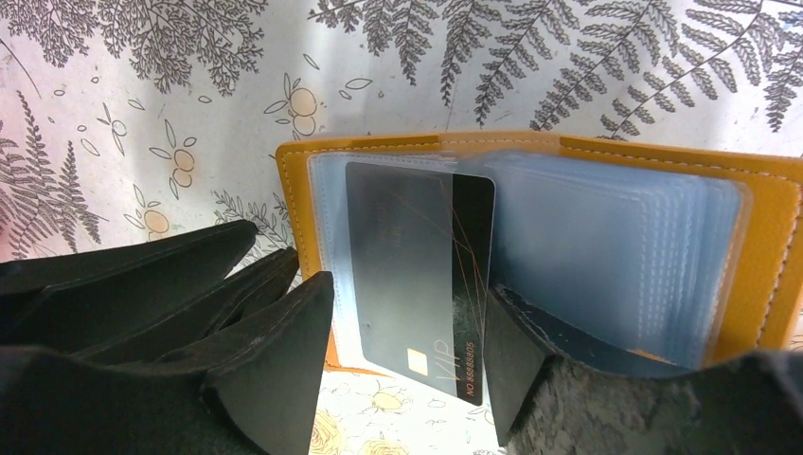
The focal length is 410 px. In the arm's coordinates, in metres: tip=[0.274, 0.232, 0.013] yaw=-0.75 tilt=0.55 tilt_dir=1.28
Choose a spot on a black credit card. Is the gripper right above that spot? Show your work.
Black credit card: pixel (419, 210)
Spot straight below the gripper: (403, 282)
Offset right in the picture ≈ 0.008 m
Offset up in the picture ≈ 0.031 m
Picture right, in the arm's axes = (cos(yaw), sin(yaw)) = (cos(-0.75), sin(-0.75)) = (0.732, -0.682)
Picture up, in the arm's axes = (-sin(yaw), cos(yaw)) = (0.682, 0.732)
Move = offset right * picture right + offset up * picture up = 0.008 * (0.732, -0.682) + 0.031 * (0.682, 0.732) = (0.027, 0.017) m
Target = tip + move = (0.274, 0.232) + (0.027, 0.017) = (0.301, 0.249) m
Length of the move = sqrt(0.027^2 + 0.017^2) = 0.032 m
Lined up (within 0.02 m)? 0.032 >= 0.02, so no
